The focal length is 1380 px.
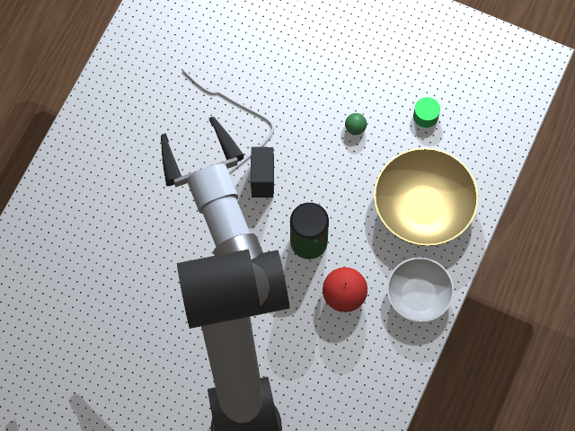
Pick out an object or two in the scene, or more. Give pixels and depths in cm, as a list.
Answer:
- bowl (426, 197): 246.6 cm

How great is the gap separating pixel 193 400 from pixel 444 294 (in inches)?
18.51

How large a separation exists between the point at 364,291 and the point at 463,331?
0.86 metres

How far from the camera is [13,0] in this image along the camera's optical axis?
3.44 m

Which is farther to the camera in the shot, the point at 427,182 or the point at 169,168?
the point at 427,182

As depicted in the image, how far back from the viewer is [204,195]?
6.774 feet

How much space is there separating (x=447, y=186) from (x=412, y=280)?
18.8 centimetres

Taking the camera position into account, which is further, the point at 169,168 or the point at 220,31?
the point at 220,31

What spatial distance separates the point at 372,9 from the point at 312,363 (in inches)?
27.19

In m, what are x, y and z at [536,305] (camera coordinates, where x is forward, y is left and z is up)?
(3.175, -0.575, -0.208)

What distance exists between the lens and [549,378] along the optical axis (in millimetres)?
3119

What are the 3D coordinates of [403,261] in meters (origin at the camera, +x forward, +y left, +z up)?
(2.393, -0.202, -0.080)

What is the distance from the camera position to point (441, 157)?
8.060 ft

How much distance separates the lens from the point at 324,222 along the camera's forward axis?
232.8 cm

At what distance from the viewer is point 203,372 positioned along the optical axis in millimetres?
2369

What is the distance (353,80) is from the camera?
254.7 centimetres

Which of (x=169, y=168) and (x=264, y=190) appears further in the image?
(x=264, y=190)

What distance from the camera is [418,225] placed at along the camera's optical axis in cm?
244.8
